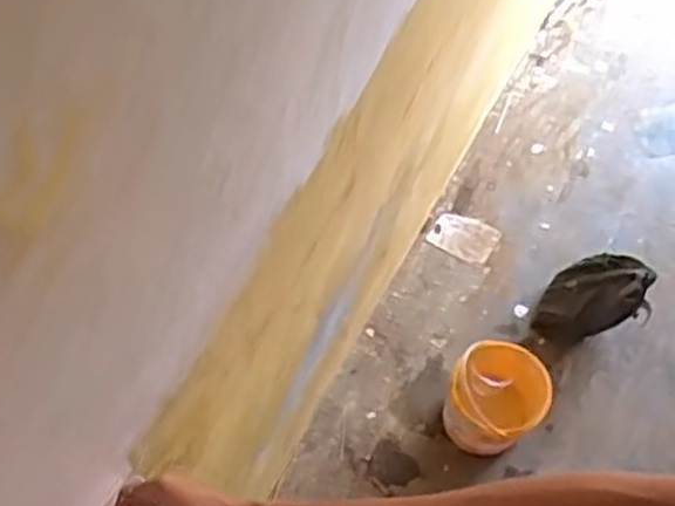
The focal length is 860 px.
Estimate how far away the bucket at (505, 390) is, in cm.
146.8
